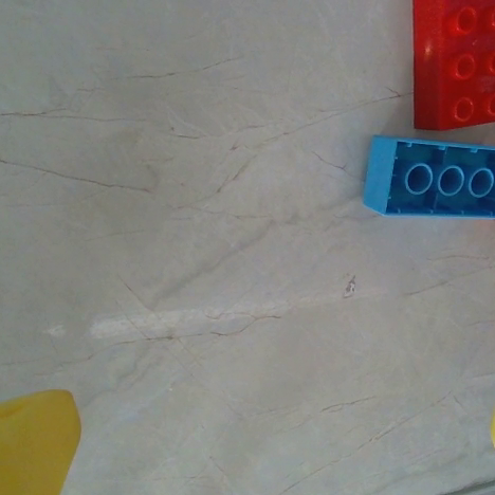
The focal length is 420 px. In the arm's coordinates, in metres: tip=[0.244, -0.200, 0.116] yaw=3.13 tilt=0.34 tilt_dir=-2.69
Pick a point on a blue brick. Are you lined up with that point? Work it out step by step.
Blue brick: pixel (429, 179)
Spot straight below the gripper: (213, 271)
Error right in the picture ≈ 0.090 m
Error up in the picture ≈ 0.039 m
Picture right, in the arm's axes = (cos(yaw), sin(yaw)) = (cos(3.13), sin(3.13)) = (-1.000, 0.012)
Picture up, in the arm's axes = (-sin(yaw), cos(yaw)) = (-0.012, -1.000)
Move = error right × picture right + error up × picture up = 0.090 × (-1.000, 0.012) + 0.039 × (-0.012, -1.000) = (-0.090, -0.038) m
Target = tip + move = (0.244, -0.200) + (-0.090, -0.038) = (0.154, -0.238) m
Distance to move = √((-0.090)² + (-0.038)²) = 0.098 m
Lined up (within 0.02 m)? 0.098 ≥ 0.02, so no
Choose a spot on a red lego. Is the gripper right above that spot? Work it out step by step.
Red lego: pixel (462, 58)
Spot straight below the gripper: (213, 271)
Error right in the picture ≈ 0.098 m
Error up in the picture ≈ 0.085 m
Picture right, in the arm's axes = (cos(yaw), sin(yaw)) = (cos(3.13), sin(3.13)) = (-1.000, 0.012)
Picture up, in the arm's axes = (-sin(yaw), cos(yaw)) = (-0.012, -1.000)
Move = error right × picture right + error up × picture up = 0.098 × (-1.000, 0.012) + 0.085 × (-0.012, -1.000) = (-0.099, -0.084) m
Target = tip + move = (0.244, -0.200) + (-0.099, -0.084) = (0.145, -0.284) m
Distance to move = √((-0.099)² + (-0.084)²) = 0.130 m
Lined up (within 0.02 m)? 0.130 ≥ 0.02, so no
